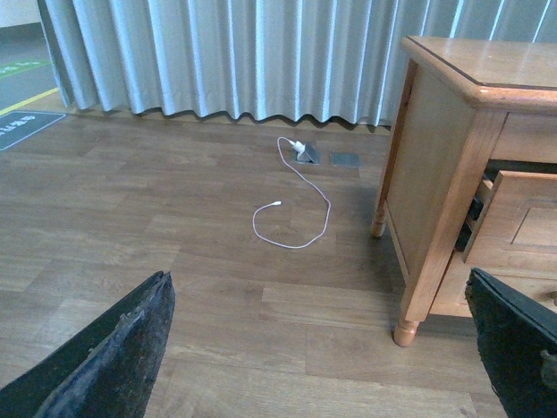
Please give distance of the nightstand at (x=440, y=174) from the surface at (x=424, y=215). approx. 92 mm
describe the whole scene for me The view is of a wood-look floor with a white cable lying loosely on it, running to a white plug at a floor outlet. A pale pleated curtain hangs along the back, and a wooden cabinet with drawers stands on the right. Two dark gripper fingers show at the lower edges.
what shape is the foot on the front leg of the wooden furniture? It's a rounded, turned foot that narrows above a bulbous end.
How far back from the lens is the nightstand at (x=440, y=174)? approx. 533 mm
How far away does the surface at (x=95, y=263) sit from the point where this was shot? approx. 900 mm
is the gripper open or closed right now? It's open, with the two dark fingers spread wide apart.
